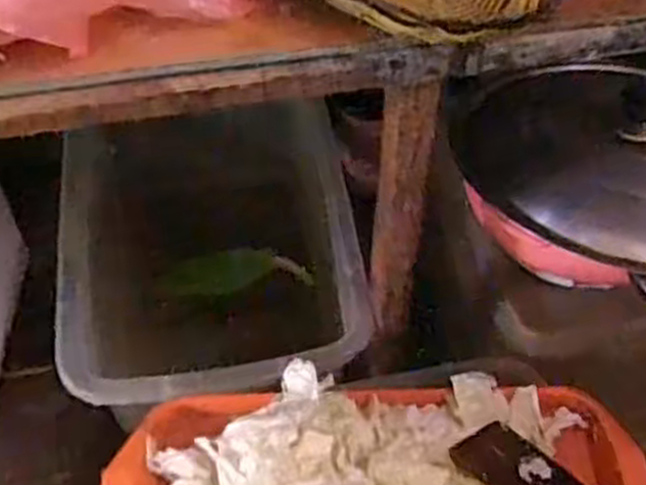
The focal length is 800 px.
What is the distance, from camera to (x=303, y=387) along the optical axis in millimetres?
672

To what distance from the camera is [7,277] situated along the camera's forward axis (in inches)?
36.37

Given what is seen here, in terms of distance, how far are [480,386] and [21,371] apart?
0.519 meters

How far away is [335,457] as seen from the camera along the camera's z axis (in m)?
0.628

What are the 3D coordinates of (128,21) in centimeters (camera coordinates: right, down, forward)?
(-11.0, -12.5, 45.7)

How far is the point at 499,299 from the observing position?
764mm

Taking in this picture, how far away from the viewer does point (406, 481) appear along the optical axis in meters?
0.622

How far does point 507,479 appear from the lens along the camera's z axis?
61.9cm

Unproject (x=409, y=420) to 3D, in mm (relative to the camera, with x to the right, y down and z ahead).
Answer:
(72, 143, 667)

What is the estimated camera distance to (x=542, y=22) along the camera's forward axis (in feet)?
1.539

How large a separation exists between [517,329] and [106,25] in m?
0.477

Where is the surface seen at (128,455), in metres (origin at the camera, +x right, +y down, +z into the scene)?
(-0.147, 0.161, 0.656)

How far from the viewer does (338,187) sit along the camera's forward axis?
2.556 feet

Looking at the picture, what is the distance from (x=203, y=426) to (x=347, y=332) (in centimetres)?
16.1

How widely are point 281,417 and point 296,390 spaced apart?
0.123 feet

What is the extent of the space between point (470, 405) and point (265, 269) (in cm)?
24.7

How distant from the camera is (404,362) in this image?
2.531 feet

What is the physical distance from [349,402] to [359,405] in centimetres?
1.1
